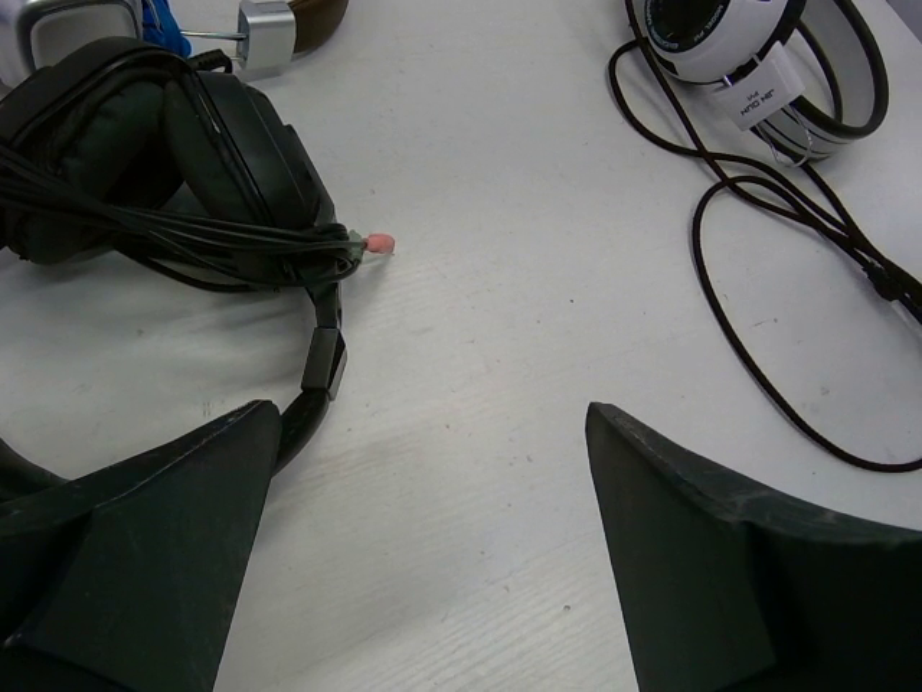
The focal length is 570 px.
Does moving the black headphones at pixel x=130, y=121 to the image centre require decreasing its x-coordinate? no
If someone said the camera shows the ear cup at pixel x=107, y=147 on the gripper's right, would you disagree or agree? disagree
